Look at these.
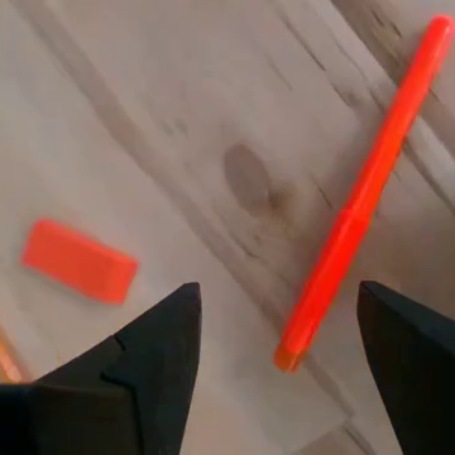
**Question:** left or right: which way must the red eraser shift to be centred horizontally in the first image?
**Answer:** right

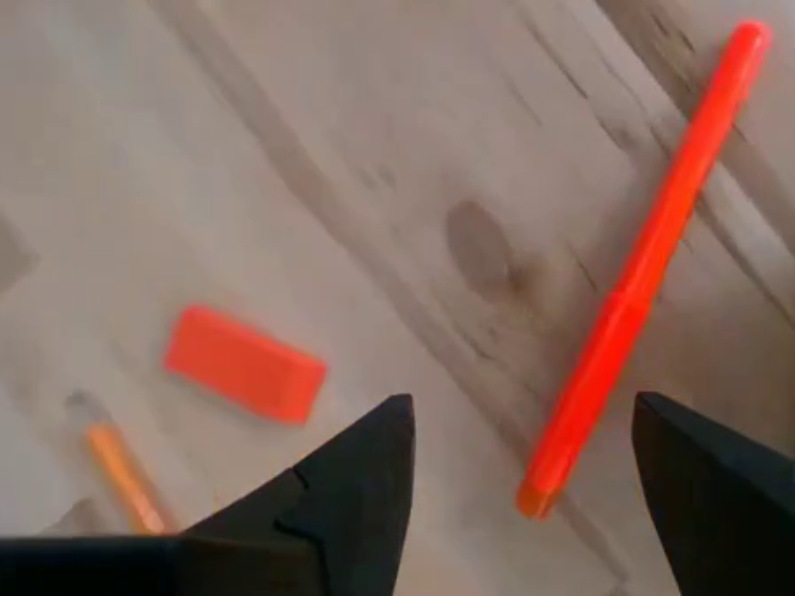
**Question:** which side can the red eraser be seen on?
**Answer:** left

